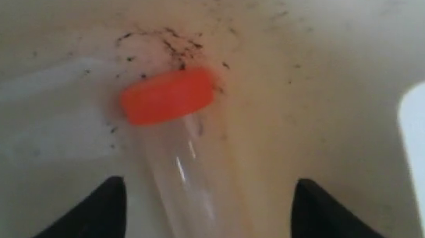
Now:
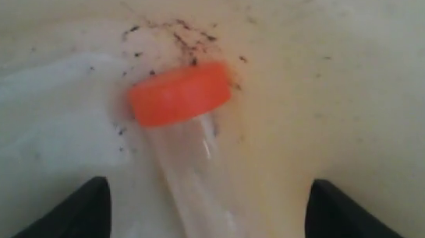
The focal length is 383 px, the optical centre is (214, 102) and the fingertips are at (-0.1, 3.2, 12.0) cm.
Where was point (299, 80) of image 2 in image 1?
[274, 86]
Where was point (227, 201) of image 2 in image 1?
[209, 197]
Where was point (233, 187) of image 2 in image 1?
[215, 183]
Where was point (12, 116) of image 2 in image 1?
[14, 115]
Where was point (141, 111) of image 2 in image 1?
[132, 111]
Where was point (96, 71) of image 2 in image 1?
[91, 74]
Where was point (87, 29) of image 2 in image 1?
[84, 35]
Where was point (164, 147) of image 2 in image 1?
[152, 144]
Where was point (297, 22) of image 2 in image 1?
[271, 36]
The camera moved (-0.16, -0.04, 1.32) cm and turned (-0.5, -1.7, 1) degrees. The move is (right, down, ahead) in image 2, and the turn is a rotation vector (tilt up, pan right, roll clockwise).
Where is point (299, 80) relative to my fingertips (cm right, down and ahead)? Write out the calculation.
Match in image 1: (274, 86)
Lens distortion: small
Corrected for the turn = (274, 86) rotated by (0.5, 1.7, -1) degrees = (285, 81)
Parallax in x = 285 - 299 = -14 px
Pixels from centre = 285 - 214 = 71 px
Depth = (focal length * move right - pixels from centre * move ahead) / parallax = (383 * (-0.16) - 71 * 1.32) / (-14) = (-61.28 - 93.72) / (-14) = -155 / (-14) = 11.1 cm
Right of the camera = (x - centre x) * depth / focal length = (299 - 214) * 11.1 / 383 = 2.5 cm
Down from the camera = (y - centre y) * depth / focal length = (80 - 102) * 11.1 / 383 = -0.6 cm
From the fingertips = (right, down, depth) - fingertips = (2.5, -0.6, 11.1) - (-0.1, 3.2, 12.0) = (2.6, -3.8, -0.9) cm
Would closing now pinch that exact spot? no
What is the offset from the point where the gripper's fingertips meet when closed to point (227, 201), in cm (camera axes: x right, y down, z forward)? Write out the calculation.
Match in image 1: (209, 197)
Lens distortion: small
Corrected for the turn = (209, 197) rotated by (0.5, 1.7, -1) degrees = (222, 193)
Parallax in y = 193 - 201 = -8 px, too small to triangulate
Depth by eye ≈ 15.2 cm
Right of the camera = (x - centre x) * depth / focal length = (227 - 214) * 15.2 / 383 = 0.5 cm
Down from the camera = (y - centre y) * depth / focal length = (201 - 102) * 15.2 / 383 = 3.9 cm
From the fingertips = (right, down, depth) - fingertips = (0.5, 3.9, 15.2) - (-0.1, 3.2, 12.0) = (0.6, 0.7, 3.2) cm
Would closing now pinch that exact spot? no
